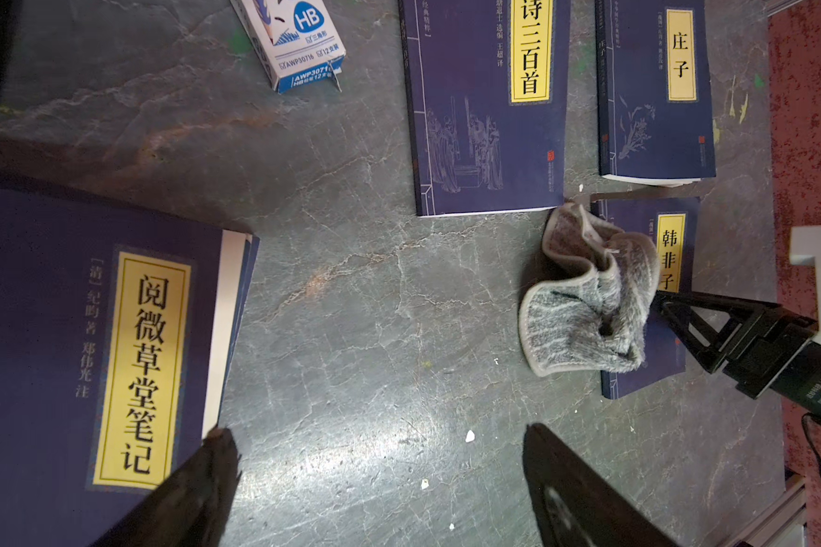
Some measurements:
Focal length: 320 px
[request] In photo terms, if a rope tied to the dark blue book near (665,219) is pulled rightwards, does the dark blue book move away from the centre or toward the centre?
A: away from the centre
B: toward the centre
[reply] A
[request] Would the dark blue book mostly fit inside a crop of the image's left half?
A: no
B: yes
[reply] A
